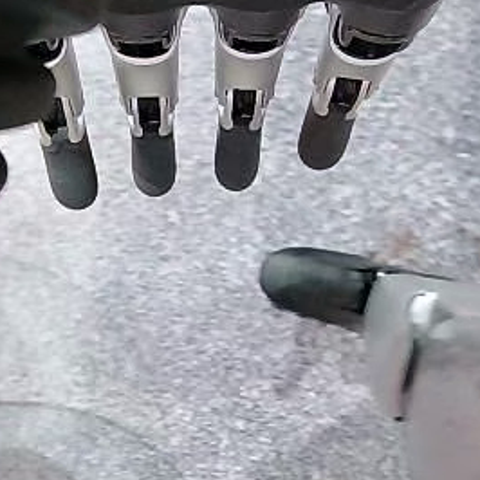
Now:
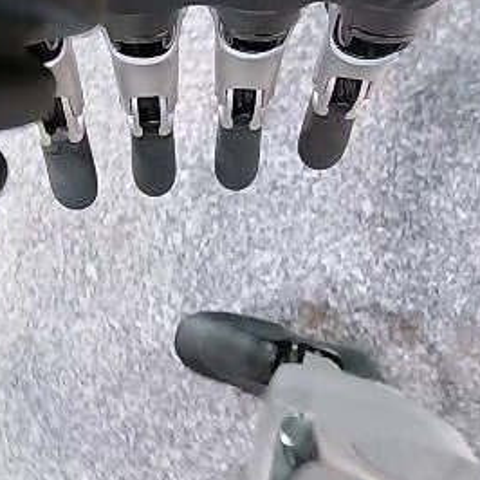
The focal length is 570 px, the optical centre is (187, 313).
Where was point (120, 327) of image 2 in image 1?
[204, 268]
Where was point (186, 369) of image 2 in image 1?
[271, 304]
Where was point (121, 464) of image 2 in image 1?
[213, 395]
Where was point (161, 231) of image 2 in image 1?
hidden
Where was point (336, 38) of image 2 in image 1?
on the gripper
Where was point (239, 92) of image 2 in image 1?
on the gripper
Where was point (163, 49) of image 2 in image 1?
on the gripper
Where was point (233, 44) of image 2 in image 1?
on the gripper
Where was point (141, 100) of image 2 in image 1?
on the gripper
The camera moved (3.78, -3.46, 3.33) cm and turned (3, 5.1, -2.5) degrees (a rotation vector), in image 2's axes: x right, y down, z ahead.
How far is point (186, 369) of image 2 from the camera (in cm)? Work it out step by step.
In image 1: (271, 304)
Lens distortion: small
Corrected for the turn = (271, 304) rotated by (-3, -5.1, 2.5) degrees = (219, 336)
Shift in x = 219 − 186 = 33 px
Pixels from centre = 219 − 187 = 32 px
Depth = (focal length × move right − pixels from centre × move ahead) / shift = (570 × 3.78 − 32 × 3.33) / 33 = (2154.6 − 106.56) / 33 = 2048.04 / 33 = 62.1 cm
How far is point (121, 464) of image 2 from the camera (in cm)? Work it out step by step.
In image 1: (213, 395)
Lens distortion: small
Corrected for the turn = (213, 395) rotated by (-3, -5.1, 2.5) degrees = (158, 426)
Shift in y = 426 − 464 = -38 px
Pixels from centre = 426 − 313 = 113 px
Depth = (focal length × move down − pixels from centre × move ahead) / shift = (570 × (-3.46) − 113 × 3.33) / (-38) = (-1972.2 − 376.29) / (-38) = -2348.49 / (-38) = 61.8 cm
